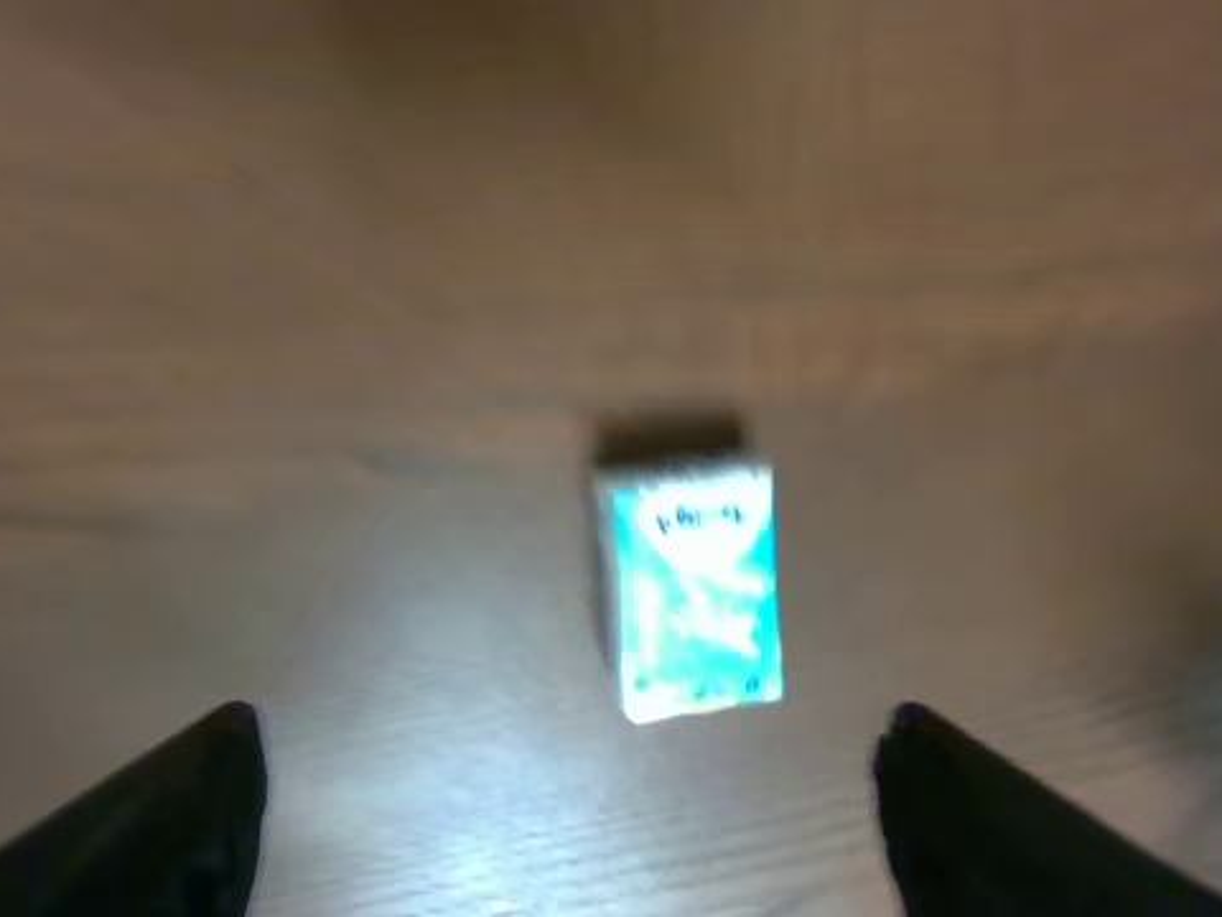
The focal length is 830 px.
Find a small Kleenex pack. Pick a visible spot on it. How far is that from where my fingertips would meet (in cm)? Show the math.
Where the fingertips would meet: pixel (554, 753), depth ≈ 9.5 cm
Small Kleenex pack: pixel (686, 513), depth ≈ 24.5 cm
Ahead = object depth - fingertip depth = 24.5 - 9.5 = 15.0 cm
Right of the fingertips ≈ 3.7 cm
Down from the fingertips ≈ -1.8 cm
Total distance = sqrt(ahead^2 + right^2 + down^2) = sqrt(15.0^2 + 3.7^2 + (-1.8)^2) = 15.6 cm
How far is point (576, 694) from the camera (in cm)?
27.9
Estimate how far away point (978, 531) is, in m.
0.295
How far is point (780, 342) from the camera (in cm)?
27.4
